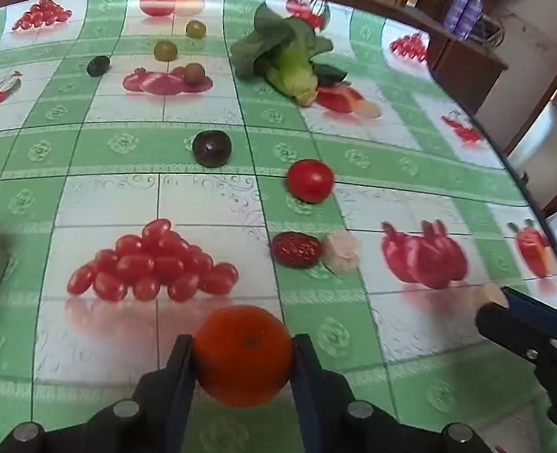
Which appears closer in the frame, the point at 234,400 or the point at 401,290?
the point at 234,400

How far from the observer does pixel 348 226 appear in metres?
0.238

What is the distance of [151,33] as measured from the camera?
0.366 m

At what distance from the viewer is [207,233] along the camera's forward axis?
203 millimetres

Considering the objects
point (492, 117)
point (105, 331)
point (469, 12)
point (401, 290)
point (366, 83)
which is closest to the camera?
point (105, 331)

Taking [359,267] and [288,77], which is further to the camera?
[288,77]

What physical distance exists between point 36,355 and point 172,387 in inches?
4.34

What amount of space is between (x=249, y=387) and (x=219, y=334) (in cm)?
1.9

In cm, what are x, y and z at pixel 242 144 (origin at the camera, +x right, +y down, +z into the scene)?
(-2.7, -6.5, 26.3)

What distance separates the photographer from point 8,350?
0.126 metres

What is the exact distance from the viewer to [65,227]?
0.585ft

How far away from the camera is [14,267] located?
0.153 m

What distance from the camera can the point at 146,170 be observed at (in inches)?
8.73

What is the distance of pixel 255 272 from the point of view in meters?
0.195

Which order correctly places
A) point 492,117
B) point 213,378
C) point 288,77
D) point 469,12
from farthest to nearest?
point 492,117
point 469,12
point 288,77
point 213,378

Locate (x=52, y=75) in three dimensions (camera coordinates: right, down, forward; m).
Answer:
(-0.231, -0.168, 0.276)

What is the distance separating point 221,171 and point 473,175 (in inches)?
11.33

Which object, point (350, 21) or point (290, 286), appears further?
point (350, 21)

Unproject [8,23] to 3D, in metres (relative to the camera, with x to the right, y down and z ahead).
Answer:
(-0.376, -0.313, 0.311)

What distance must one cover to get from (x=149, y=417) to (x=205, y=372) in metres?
0.032

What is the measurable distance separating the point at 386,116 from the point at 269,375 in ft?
1.116

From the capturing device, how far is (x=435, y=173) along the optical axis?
0.318m

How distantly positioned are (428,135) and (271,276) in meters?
0.287
